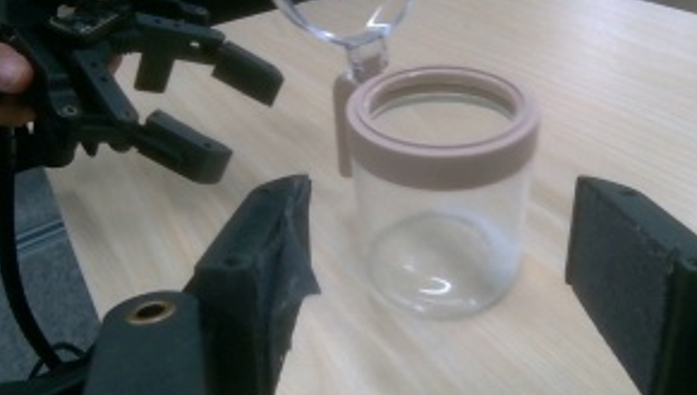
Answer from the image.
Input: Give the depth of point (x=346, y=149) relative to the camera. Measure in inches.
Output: About 11.2 inches
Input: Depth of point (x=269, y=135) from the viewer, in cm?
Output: About 37.3 centimetres
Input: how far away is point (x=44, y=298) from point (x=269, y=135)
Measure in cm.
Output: About 88.0 centimetres
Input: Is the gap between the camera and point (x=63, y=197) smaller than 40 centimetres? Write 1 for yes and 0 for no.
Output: 1
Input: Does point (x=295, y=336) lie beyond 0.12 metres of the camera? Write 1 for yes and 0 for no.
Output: 1
